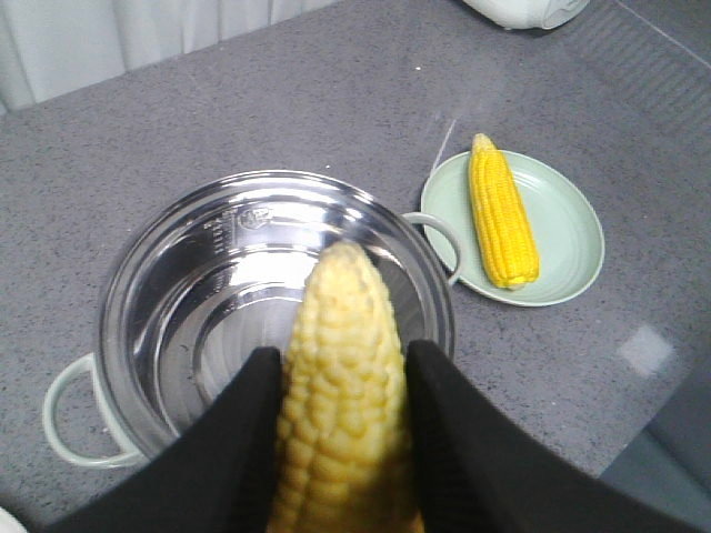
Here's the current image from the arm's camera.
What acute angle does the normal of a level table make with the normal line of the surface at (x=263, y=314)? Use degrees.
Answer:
8 deg.
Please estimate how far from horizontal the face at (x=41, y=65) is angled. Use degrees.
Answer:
89 deg.
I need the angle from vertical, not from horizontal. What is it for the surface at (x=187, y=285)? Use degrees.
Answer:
17 deg.
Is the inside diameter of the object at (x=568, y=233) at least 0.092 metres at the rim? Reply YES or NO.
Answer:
YES.
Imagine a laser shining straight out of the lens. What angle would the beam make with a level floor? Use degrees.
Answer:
58 deg.
